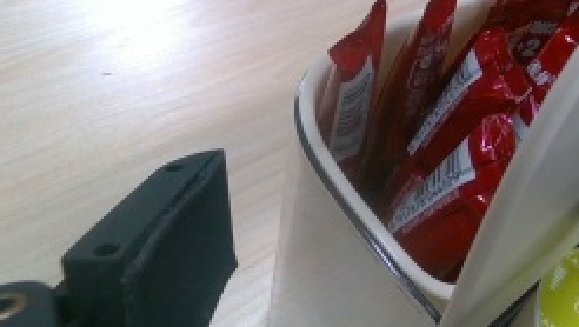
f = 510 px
From the viewpoint of this photo, point <471, 55> is 126 mm away.
Between point <573, 196> and point <540, 92>, the one that comes first in depth is point <573, 196>.
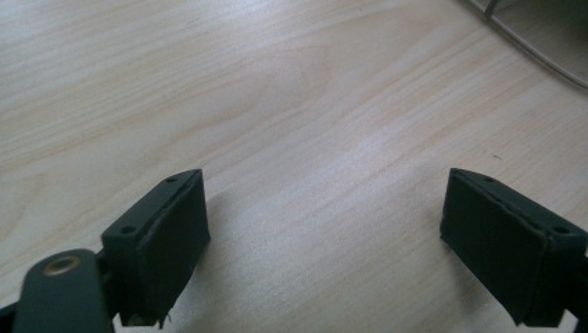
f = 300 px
From the viewpoint of this photo, point <412, 258> is 99 mm away.
Between point <455, 179> and point <430, 115>, the one that comes first in depth is point <455, 179>.
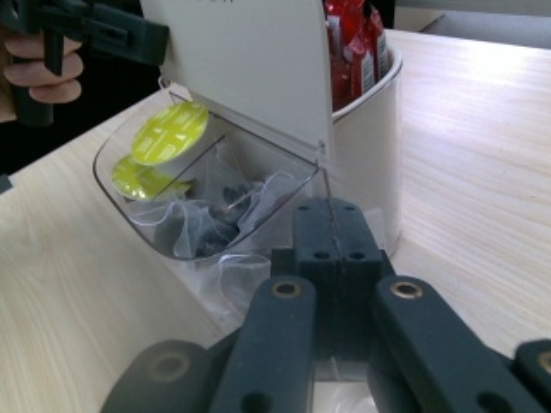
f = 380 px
From the viewpoint of this photo, point <360, 59> is 156 mm away.
Between point <433, 135> and point <152, 104>, the one that comes first in depth is point <433, 135>.
